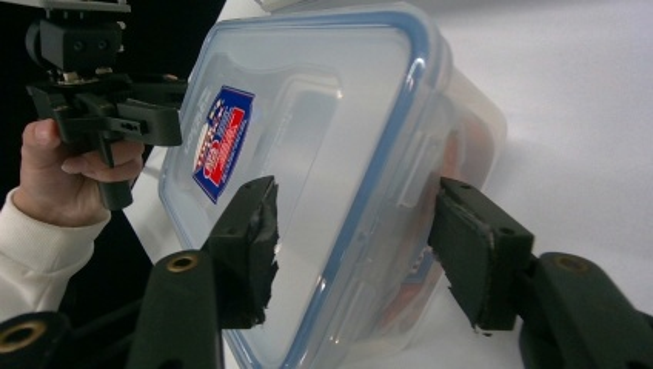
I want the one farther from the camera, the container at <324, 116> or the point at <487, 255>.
It would be the container at <324, 116>.
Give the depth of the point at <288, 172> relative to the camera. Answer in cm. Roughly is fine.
Looks like 14 centimeters.
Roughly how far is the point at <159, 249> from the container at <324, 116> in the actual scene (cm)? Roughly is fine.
31 centimeters or so.
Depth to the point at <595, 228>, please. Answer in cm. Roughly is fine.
11 centimeters or so.
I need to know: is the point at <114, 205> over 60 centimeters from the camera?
nope
